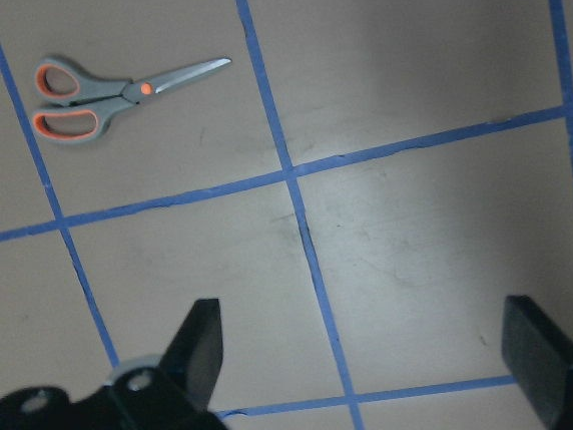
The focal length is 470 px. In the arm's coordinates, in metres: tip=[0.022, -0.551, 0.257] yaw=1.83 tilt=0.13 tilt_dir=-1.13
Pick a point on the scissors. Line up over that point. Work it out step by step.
Scissors: pixel (87, 98)
Going straight down, the gripper lands at: (385, 165)
Offset right in the image ≈ -0.262 m
Offset up in the image ≈ 0.062 m
Image right, in the arm's axes = (cos(yaw), sin(yaw)) = (cos(1.83), sin(1.83)) = (-0.256, 0.967)
Image up, in the arm's axes = (-sin(yaw), cos(yaw)) = (-0.967, -0.256)
Move = offset right × image right + offset up × image up = -0.262 × (-0.256, 0.967) + 0.062 × (-0.967, -0.256) = (0.007, -0.269) m
Goal = tip + move = (0.022, -0.551) + (0.007, -0.269) = (0.029, -0.820) m
Distance to move = √(0.007² + (-0.269)²) = 0.269 m
Already lined up (within 0.02 m)? 0.269 ≥ 0.02, so no
